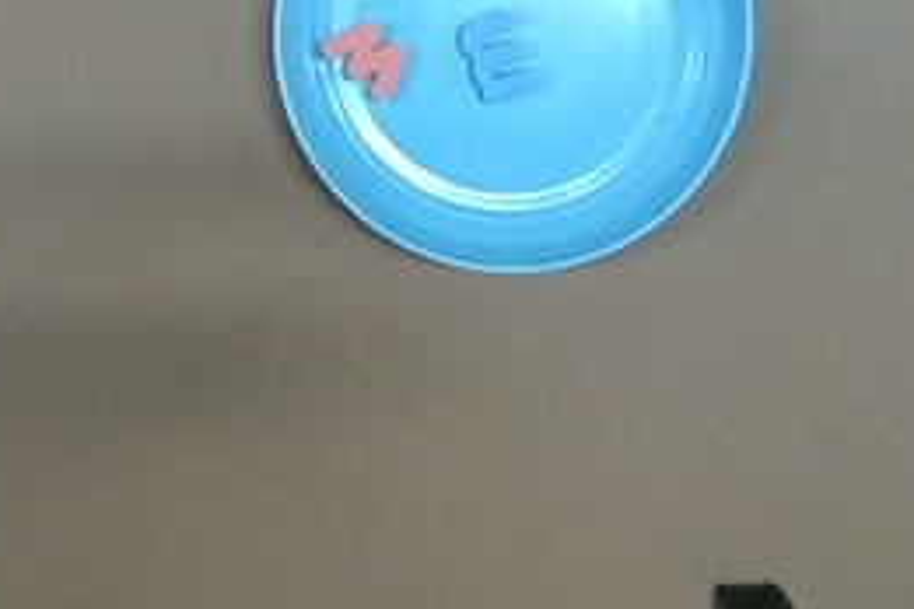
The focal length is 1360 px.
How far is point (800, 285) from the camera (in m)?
0.594
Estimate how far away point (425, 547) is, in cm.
60.9
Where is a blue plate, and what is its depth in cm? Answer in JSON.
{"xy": [513, 1], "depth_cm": 57.9}
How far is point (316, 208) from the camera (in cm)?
59.4
